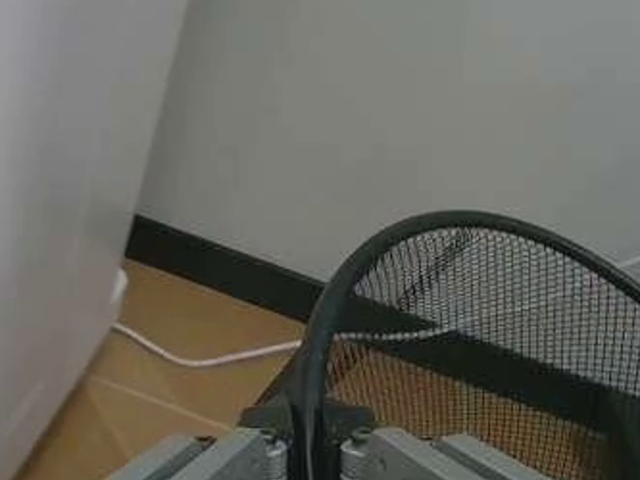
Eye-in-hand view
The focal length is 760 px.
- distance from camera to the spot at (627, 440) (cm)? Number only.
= 79.2
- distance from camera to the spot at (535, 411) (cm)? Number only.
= 95.2
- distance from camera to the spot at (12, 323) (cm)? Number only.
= 40.1
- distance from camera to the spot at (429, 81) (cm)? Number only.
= 81.6
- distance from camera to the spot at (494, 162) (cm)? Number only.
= 84.2
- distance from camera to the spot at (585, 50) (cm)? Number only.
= 78.5
